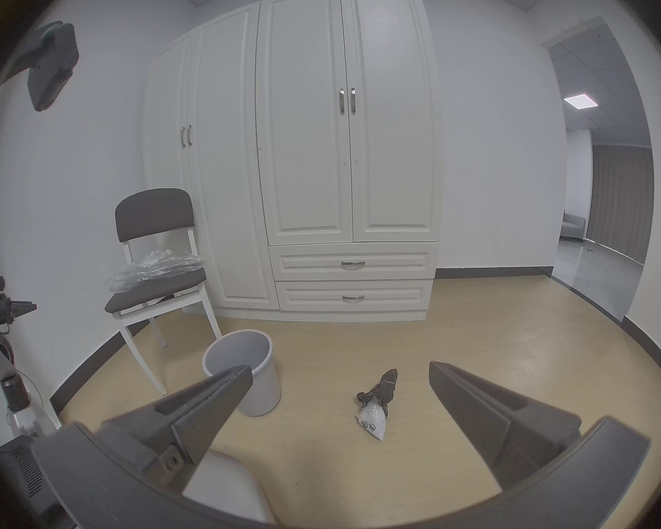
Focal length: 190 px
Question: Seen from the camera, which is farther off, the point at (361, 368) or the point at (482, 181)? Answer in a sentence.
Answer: The point at (482, 181) is the more distant one.

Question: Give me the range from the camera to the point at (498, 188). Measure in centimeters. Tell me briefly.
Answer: About 113.1 cm.

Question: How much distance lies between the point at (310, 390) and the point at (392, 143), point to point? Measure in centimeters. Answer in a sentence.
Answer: My estimate is 101.8 cm.

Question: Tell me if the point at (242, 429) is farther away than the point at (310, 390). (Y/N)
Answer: N

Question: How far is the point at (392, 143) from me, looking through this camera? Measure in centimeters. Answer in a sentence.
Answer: Its depth is about 68.7 cm.

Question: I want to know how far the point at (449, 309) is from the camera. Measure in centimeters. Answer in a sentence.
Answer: That's 104.4 cm.

